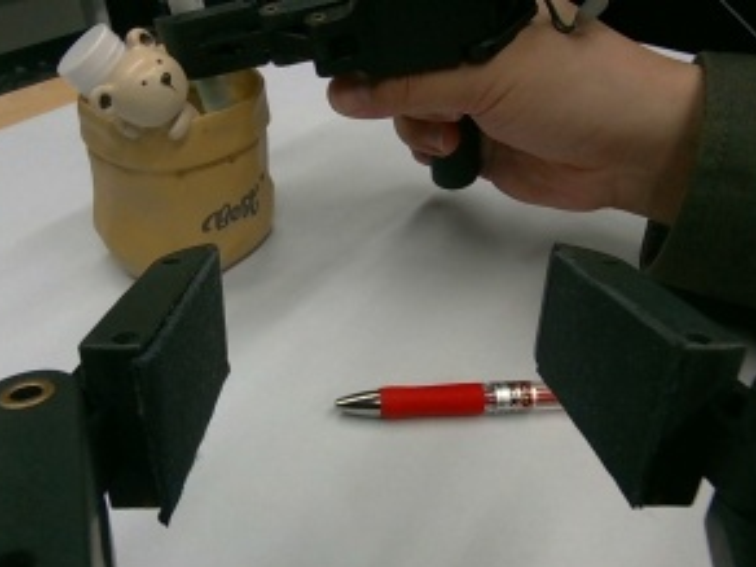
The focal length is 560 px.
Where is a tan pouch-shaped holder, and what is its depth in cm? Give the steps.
Pixel: (182, 190)
Edges: (94, 189), (266, 164)
Apparent size = sqrt((266 - 94)**2 + (189 - 164)**2) = 174 px
Actual size ~ 7.4 cm
Distance from the camera = focal length * actual size / apparent size = 560 * 7.4 / 174 = 23.8 cm
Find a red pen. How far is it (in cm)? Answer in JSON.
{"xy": [472, 397], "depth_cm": 20.8}
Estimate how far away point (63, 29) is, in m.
1.649
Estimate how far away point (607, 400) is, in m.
0.090
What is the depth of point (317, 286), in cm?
26.3
